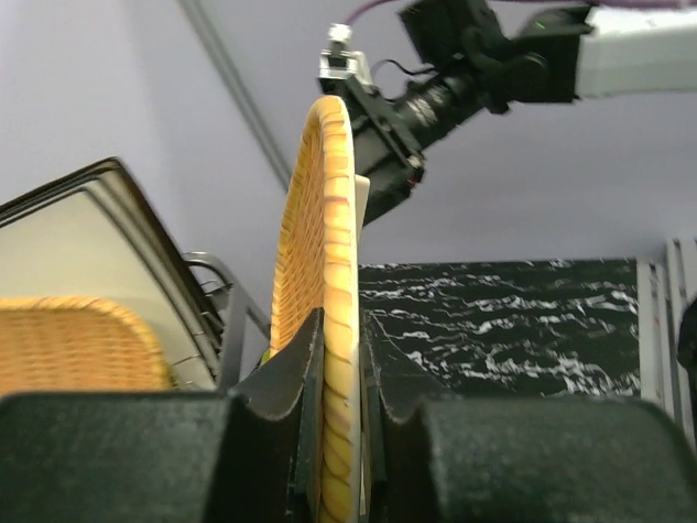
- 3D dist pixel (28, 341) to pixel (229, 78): 27.4 inches
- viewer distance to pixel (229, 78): 34.4 inches
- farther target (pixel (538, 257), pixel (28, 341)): pixel (538, 257)
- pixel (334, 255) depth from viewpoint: 4.7 inches
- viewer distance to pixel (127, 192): 15.4 inches
